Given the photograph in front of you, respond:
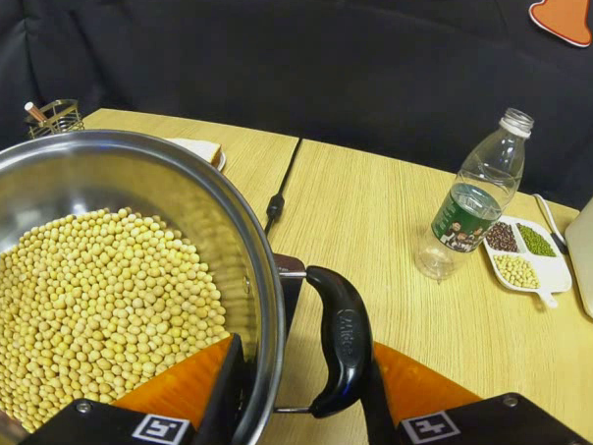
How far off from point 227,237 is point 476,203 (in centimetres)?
20.7

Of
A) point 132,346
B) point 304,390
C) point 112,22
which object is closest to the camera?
point 132,346

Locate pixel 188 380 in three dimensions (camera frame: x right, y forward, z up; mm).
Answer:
(-38, 99, -64)

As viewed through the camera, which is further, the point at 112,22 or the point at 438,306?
the point at 112,22

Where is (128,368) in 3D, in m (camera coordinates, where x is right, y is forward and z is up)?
(-0.090, 0.141, -0.090)

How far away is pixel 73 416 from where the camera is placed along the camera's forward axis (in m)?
0.06

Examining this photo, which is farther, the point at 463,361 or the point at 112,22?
the point at 112,22

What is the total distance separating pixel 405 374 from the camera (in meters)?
0.10

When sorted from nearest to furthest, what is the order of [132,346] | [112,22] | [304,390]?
[132,346] < [304,390] < [112,22]

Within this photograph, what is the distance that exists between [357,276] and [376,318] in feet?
0.17

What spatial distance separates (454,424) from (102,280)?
0.20 metres

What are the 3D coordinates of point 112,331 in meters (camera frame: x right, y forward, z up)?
(-0.105, 0.155, -0.071)

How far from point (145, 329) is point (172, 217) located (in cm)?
8.6

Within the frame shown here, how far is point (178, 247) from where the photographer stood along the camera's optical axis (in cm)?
20.3

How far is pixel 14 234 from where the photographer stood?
181mm

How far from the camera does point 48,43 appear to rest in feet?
1.21

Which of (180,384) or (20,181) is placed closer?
(180,384)

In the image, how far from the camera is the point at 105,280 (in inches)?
7.05

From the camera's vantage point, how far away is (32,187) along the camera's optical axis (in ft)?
0.60

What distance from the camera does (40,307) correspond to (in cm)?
15.4

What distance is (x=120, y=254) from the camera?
0.637ft

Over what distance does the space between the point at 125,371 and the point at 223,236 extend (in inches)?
4.09

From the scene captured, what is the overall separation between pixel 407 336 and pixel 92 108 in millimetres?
660
